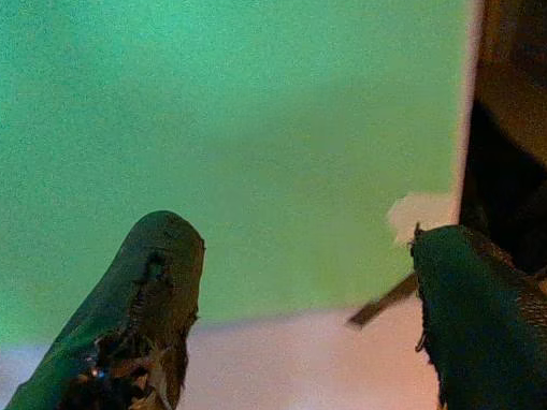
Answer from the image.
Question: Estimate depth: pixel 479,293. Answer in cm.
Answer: Around 7.3 cm.

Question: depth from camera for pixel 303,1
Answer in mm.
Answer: Around 222 mm.

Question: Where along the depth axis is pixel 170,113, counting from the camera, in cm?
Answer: Depth: 25.4 cm.

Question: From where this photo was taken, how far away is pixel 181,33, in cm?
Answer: Its depth is about 23.0 cm.

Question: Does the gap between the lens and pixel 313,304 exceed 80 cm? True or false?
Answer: false

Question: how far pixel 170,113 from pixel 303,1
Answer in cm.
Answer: Around 9.8 cm, point to point.

